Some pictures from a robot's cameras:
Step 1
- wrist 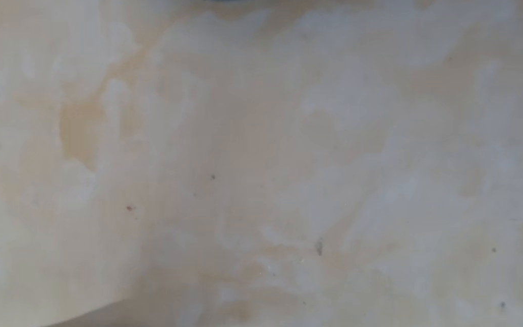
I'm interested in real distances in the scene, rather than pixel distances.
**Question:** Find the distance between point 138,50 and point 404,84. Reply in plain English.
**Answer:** Close to 80 millimetres.

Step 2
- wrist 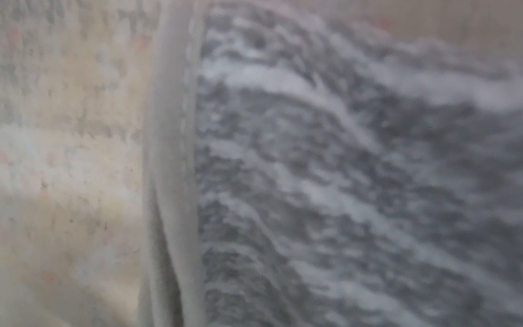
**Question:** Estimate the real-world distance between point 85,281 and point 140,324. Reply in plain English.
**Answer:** Best guess: 35 millimetres.

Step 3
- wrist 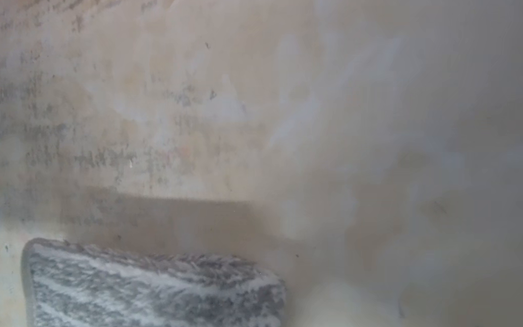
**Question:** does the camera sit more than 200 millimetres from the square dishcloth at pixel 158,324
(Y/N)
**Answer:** N

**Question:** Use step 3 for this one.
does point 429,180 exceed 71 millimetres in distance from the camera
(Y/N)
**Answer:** Y

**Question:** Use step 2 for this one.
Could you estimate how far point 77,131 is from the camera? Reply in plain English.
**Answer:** It's 103 millimetres away.

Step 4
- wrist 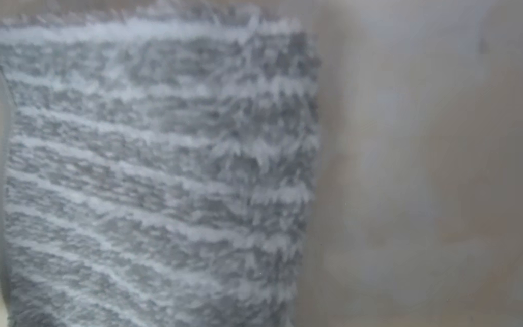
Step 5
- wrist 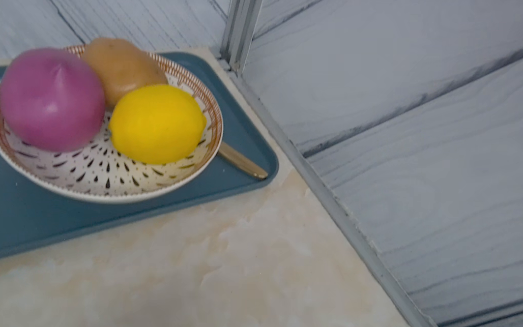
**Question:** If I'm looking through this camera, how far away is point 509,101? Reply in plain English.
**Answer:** Roughly 314 millimetres.

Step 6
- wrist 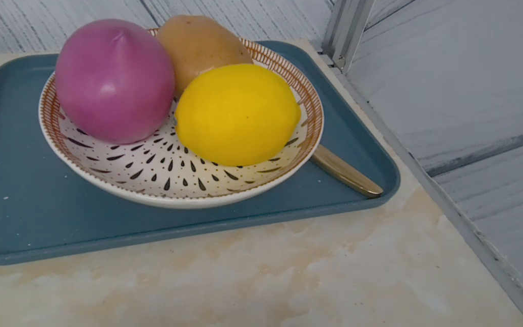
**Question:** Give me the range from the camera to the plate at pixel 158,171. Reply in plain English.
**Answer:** Close to 218 millimetres.

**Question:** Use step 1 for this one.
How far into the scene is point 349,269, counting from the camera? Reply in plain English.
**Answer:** Estimated at 113 millimetres.

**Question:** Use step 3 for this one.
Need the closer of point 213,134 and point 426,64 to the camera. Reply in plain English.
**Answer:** Point 426,64 is closest.

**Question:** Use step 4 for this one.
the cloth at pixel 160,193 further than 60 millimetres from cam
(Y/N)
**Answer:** Y

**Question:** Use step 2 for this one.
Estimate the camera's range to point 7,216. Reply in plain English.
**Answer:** The camera is 113 millimetres from point 7,216.

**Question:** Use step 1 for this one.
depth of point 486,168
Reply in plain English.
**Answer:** Depth: 117 millimetres.

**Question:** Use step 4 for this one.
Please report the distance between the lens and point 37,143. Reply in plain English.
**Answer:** Roughly 106 millimetres from the viewpoint.

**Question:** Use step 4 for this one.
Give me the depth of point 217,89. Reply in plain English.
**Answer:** Point 217,89 sits about 85 millimetres away.

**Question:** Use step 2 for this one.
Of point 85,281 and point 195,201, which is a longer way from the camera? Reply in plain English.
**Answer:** That's point 85,281.

